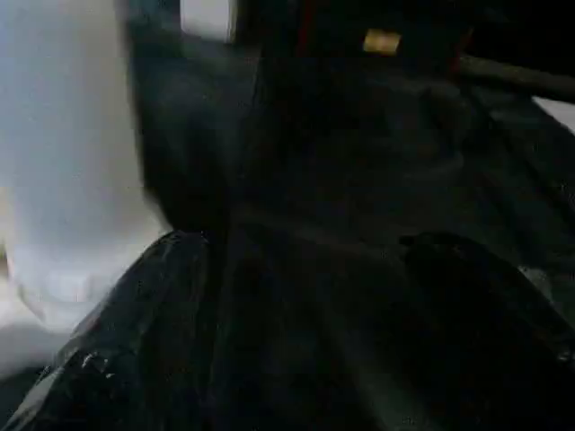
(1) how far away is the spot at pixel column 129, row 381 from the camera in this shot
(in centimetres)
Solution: Approx. 5.4 centimetres.
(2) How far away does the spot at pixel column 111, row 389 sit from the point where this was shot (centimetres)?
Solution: Approx. 5.2 centimetres.
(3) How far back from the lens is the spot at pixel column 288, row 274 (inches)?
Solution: Approx. 8.5 inches.
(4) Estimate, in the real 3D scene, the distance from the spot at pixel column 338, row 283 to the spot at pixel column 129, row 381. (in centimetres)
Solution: Approx. 17.8 centimetres.
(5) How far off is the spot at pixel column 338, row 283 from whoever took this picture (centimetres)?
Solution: Approx. 22.2 centimetres.
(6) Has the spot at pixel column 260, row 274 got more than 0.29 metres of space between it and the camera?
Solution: Nope.
